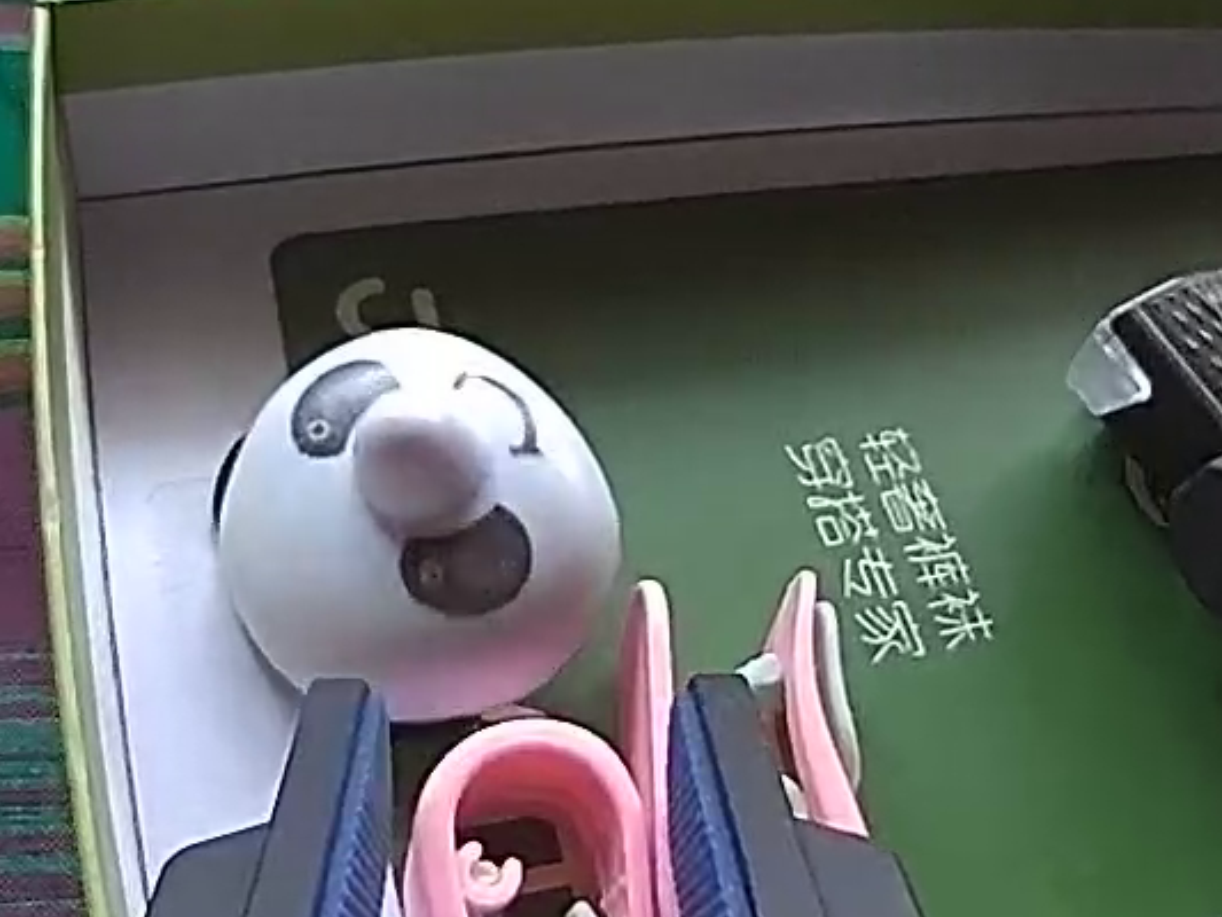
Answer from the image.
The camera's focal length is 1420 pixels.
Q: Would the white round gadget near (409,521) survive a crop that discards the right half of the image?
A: yes
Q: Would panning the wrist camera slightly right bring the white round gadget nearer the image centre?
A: no
